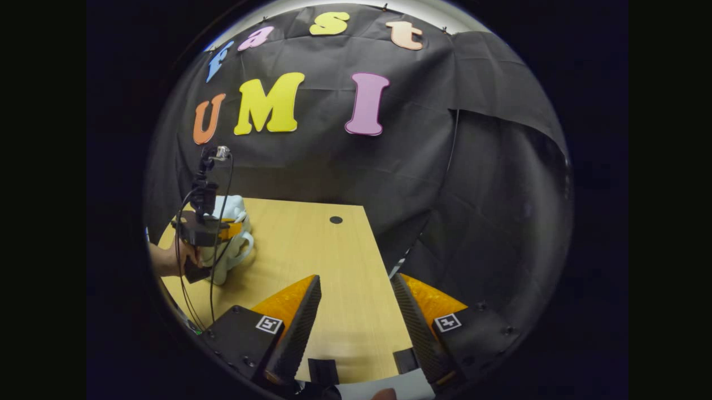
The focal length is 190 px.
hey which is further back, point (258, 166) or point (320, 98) Point (258, 166) is farther.
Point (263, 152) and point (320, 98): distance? Close to 39.0 centimeters.
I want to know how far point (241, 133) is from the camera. Roughly 71.9 centimeters.
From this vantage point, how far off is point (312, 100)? About 70.5 centimeters.
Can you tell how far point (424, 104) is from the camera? It's about 76.9 centimeters away.
